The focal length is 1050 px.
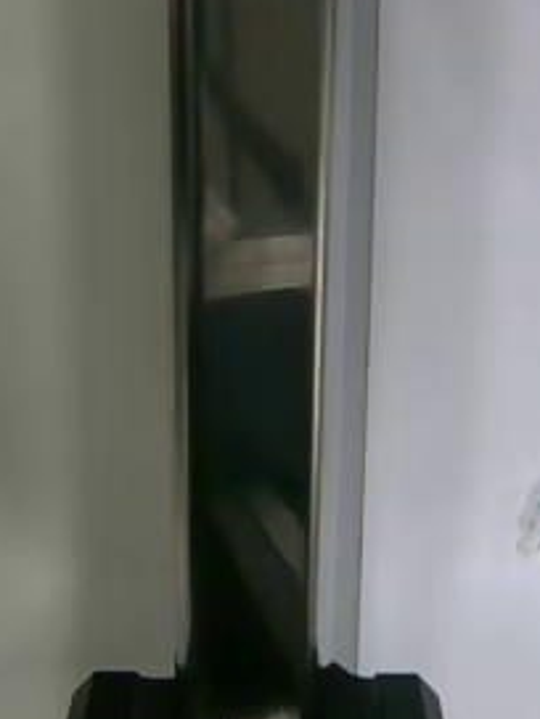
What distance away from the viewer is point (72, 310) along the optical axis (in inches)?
4.56

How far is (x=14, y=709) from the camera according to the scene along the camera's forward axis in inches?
5.37

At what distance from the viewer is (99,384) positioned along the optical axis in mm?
120

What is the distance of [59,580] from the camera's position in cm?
13.0

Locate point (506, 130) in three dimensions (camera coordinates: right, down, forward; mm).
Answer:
(26, -25, 114)

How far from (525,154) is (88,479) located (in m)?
0.06

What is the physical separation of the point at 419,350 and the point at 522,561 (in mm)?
34

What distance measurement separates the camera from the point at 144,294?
11.6 cm

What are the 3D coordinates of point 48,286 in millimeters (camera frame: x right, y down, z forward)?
(-24, -8, 114)

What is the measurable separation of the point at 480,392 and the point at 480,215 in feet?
0.07

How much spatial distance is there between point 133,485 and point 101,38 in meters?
0.05

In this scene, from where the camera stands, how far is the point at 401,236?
11.7 centimetres

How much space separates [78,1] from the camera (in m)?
0.10

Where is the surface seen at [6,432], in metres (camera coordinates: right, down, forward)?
(-0.030, 0.008, 0.121)

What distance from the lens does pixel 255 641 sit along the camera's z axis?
0.10 m

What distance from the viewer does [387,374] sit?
0.12 metres
